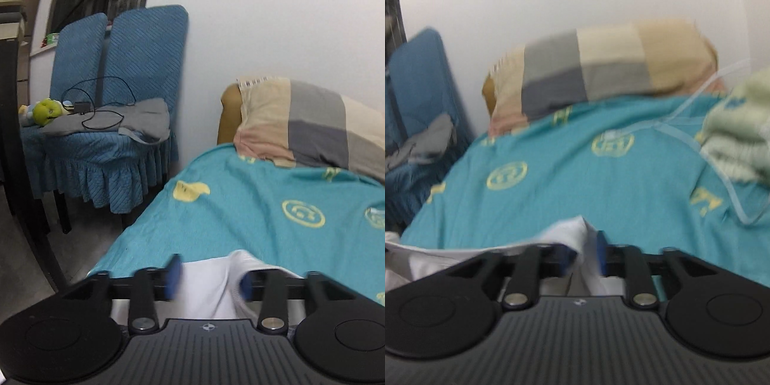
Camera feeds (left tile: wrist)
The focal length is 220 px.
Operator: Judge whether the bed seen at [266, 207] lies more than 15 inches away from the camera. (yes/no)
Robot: No
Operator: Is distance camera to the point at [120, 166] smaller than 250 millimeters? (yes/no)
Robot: No
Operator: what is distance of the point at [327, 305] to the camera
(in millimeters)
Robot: 58 millimeters
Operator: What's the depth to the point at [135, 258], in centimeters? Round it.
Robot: 18 centimeters
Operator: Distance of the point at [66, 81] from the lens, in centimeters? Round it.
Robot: 75 centimeters
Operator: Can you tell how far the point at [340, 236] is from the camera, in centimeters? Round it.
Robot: 21 centimeters
